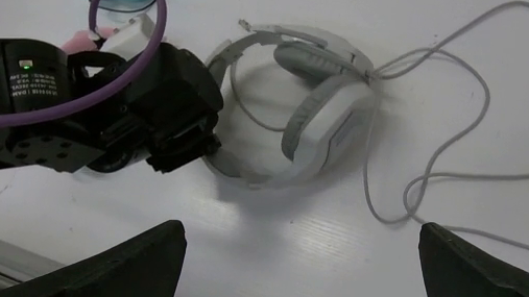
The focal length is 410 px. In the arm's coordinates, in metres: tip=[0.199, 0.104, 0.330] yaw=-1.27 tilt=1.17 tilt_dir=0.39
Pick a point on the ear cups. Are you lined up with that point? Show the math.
Ear cups: at (333, 128)
Going straight down, the gripper lands at: (376, 276)
Gap right in the picture ≈ -0.030 m
Gap up in the picture ≈ 0.140 m
Picture right, in the arm's axes = (cos(yaw), sin(yaw)) = (cos(-1.27), sin(-1.27)) = (0.296, -0.955)
Picture up, in the arm's axes = (-sin(yaw), cos(yaw)) = (0.955, 0.296)
Move = gap right × picture right + gap up × picture up = -0.030 × (0.296, -0.955) + 0.140 × (0.955, 0.296) = (0.125, 0.070) m
Goal = tip + move = (0.199, 0.104) + (0.125, 0.070) = (0.324, 0.174) m
Distance to move = √(0.125² + 0.070²) = 0.143 m
Lined up (within 0.02 m)? 0.143 ≥ 0.02, so no
